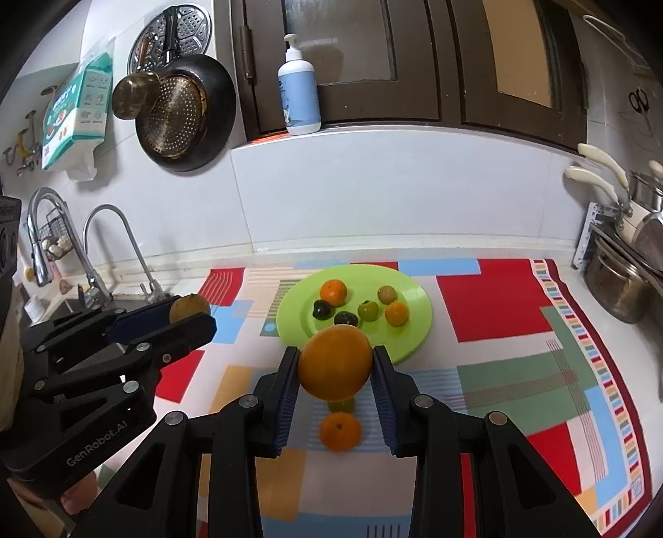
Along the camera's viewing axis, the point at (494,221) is 40.1 cm out.
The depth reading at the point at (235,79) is 32.8 cm.
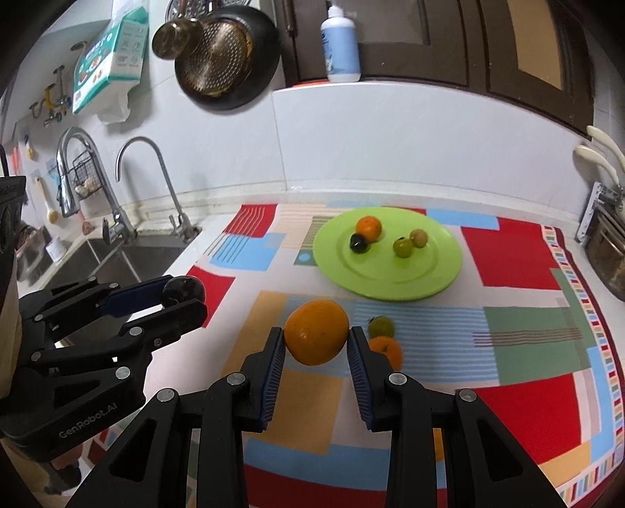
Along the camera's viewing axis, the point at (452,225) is 38.6 cm out.
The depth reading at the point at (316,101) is 34.2 cm.
